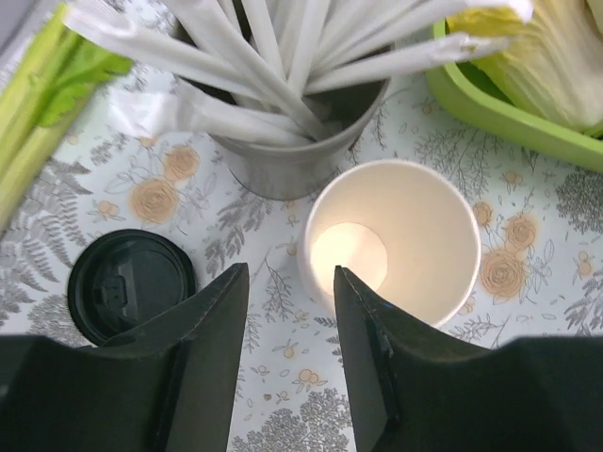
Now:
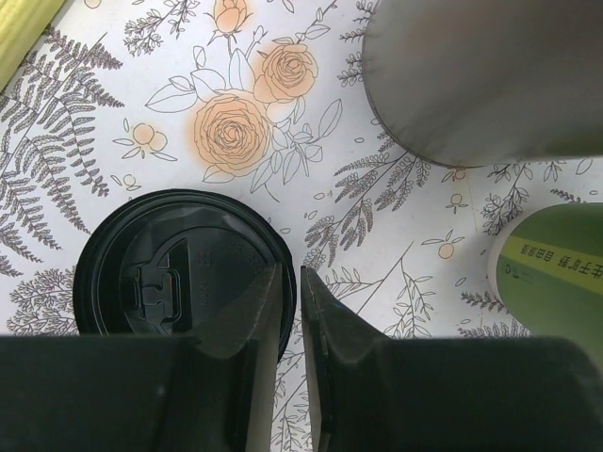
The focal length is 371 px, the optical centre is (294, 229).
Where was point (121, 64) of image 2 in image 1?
[90, 171]
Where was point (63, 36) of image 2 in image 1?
[57, 161]
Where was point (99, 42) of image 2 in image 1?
[77, 161]
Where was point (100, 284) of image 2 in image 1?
[81, 289]
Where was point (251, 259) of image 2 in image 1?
[164, 263]
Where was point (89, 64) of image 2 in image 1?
[72, 173]
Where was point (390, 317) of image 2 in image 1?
[265, 296]
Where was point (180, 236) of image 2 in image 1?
[126, 258]
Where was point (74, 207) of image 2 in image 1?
[67, 255]
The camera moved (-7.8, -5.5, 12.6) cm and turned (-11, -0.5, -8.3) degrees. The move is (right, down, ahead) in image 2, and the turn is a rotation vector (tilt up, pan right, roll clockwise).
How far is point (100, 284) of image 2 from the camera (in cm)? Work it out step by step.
Match in image 1: (81, 289)
Lens distortion: small
With the camera's turn undone = (81, 289) rotated by (11, 0.5, 8.3) degrees = (85, 187)
Disparity in y = 187 - 284 = -97 px
Pixels from centre = 187 - 229 = -42 px
Depth = (focal length * move down - pixels from centre * move ahead) / disparity = (371 * (-5.5) - (-42) * 12.6) / (-97) = (-2040.5 - (-529.2)) / (-97) = -1511.3 / (-97) = 15.6 cm
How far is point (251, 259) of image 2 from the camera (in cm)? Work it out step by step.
Match in image 1: (164, 263)
Lens distortion: small
With the camera's turn undone = (164, 263) rotated by (11, 0.5, 8.3) degrees = (169, 173)
Disparity in y = 173 - 259 = -86 px
Pixels from centre = 173 - 229 = -56 px
Depth = (focal length * move down - pixels from centre * move ahead) / disparity = (371 * (-5.5) - (-56) * 12.6) / (-86) = (-2040.5 - (-705.6)) / (-86) = -1334.9 / (-86) = 15.5 cm
